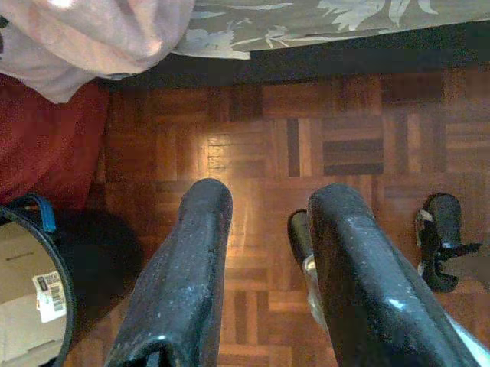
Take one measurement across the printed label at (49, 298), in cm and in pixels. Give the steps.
Real span ≈ 8.5 cm
Edge pixels: (45, 273), (53, 319)
Apparent span = √((53 − 45)² + (319 − 273)²) = 47 px
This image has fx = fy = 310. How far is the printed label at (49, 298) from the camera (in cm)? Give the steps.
Depth = focal length × real span ÷ apparent span = 310 × 8.5 ÷ 47 = 56.1 cm
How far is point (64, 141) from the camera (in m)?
0.553
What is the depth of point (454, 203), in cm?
61.6
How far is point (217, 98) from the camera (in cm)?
67.6
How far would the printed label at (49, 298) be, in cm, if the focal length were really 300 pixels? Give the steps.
Depth = focal length × real span ÷ apparent span = 300 × 8.5 ÷ 47 = 54.3 cm
